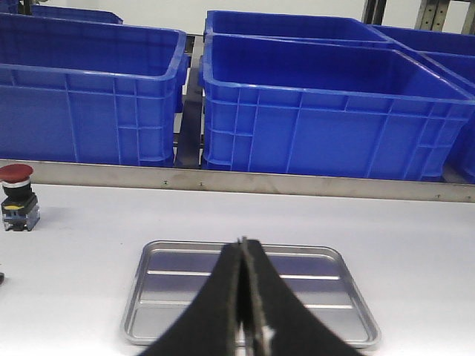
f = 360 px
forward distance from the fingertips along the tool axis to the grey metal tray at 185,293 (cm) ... 20.9
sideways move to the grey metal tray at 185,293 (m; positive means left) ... 0.055
